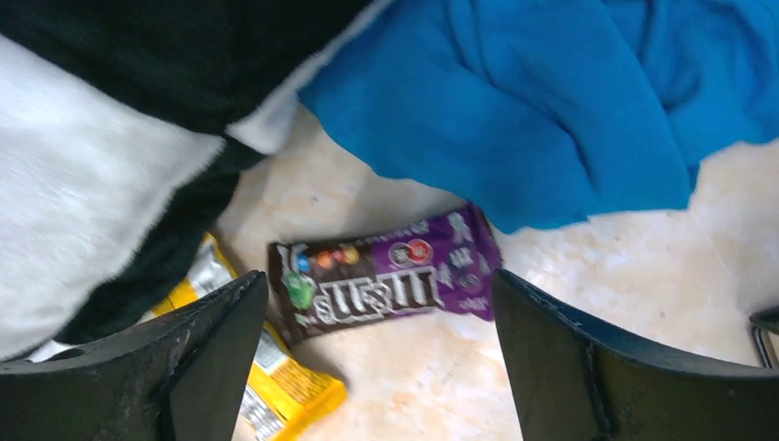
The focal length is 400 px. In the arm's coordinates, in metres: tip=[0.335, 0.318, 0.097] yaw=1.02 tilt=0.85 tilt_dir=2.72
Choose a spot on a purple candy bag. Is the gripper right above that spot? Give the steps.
Purple candy bag: pixel (355, 282)
Where the gripper would land: (395, 260)
Error right in the image ≈ -0.021 m
Error up in the image ≈ -0.013 m
Image right, in the arm's axes = (cos(yaw), sin(yaw)) = (cos(1.02), sin(1.02)) = (0.523, 0.852)
Image up, in the arm's axes = (-sin(yaw), cos(yaw)) = (-0.852, 0.523)
Move = error right × image right + error up × image up = -0.021 × (0.523, 0.852) + (-0.013) × (-0.852, 0.523) = (0.000, -0.025) m
Target = tip + move = (0.335, 0.318) + (0.000, -0.025) = (0.335, 0.293) m
Distance to move = √(0.000² + (-0.025)²) = 0.025 m
Lined up (within 0.02 m)? 0.025 ≥ 0.02, so no
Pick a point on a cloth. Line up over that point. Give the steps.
Cloth: pixel (550, 106)
Where the gripper would land: (395, 260)
Error right in the image ≈ 0.068 m
Error up in the image ≈ 0.070 m
Image right, in the arm's axes = (cos(yaw), sin(yaw)) = (cos(1.02), sin(1.02)) = (0.523, 0.852)
Image up, in the arm's axes = (-sin(yaw), cos(yaw)) = (-0.852, 0.523)
Move = error right × image right + error up × image up = 0.068 × (0.523, 0.852) + 0.070 × (-0.852, 0.523) = (-0.024, 0.095) m
Target = tip + move = (0.335, 0.318) + (-0.024, 0.095) = (0.311, 0.413) m
Distance to move = √((-0.024)² + 0.095²) = 0.098 m
Lined up before moving (within 0.02 m)? 0.098 ≥ 0.02, so no
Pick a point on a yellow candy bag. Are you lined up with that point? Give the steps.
Yellow candy bag: pixel (293, 394)
Where the gripper would land: (395, 260)
Error right in the image ≈ -0.059 m
Error up in the image ≈ -0.080 m
Image right, in the arm's axes = (cos(yaw), sin(yaw)) = (cos(1.02), sin(1.02)) = (0.523, 0.852)
Image up, in the arm's axes = (-sin(yaw), cos(yaw)) = (-0.852, 0.523)
Move = error right × image right + error up × image up = -0.059 × (0.523, 0.852) + (-0.080) × (-0.852, 0.523) = (0.037, -0.092) m
Target = tip + move = (0.335, 0.318) + (0.037, -0.092) = (0.372, 0.226) m
Distance to move = √(0.037² + (-0.092)²) = 0.099 m
Lined up (within 0.02 m)? 0.099 ≥ 0.02, so no
